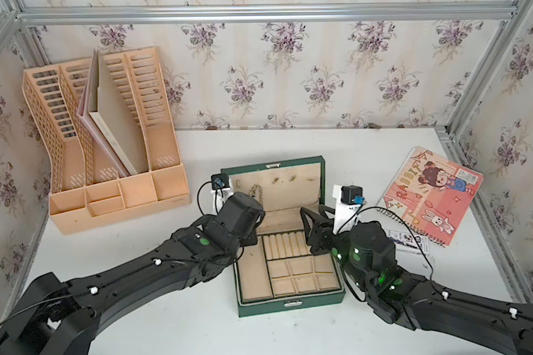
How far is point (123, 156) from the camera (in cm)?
95.2
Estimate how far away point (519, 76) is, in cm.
100.2
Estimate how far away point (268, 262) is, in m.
0.89
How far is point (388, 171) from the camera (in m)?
1.13
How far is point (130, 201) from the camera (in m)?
1.03
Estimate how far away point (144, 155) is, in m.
1.06
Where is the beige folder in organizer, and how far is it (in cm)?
(113, 113), 102.9 cm
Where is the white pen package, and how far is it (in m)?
(405, 242), 0.970 m
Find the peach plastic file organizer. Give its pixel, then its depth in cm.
(100, 128), 87.6 cm
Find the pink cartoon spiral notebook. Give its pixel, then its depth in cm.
(430, 195), 107.3 cm
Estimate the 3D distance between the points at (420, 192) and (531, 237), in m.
0.27
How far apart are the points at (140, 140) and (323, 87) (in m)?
0.54
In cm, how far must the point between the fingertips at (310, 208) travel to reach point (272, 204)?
11.2
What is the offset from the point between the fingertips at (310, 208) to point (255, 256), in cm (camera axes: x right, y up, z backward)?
-11.3, -11.8, -8.0
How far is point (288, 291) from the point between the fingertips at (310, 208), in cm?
18.4
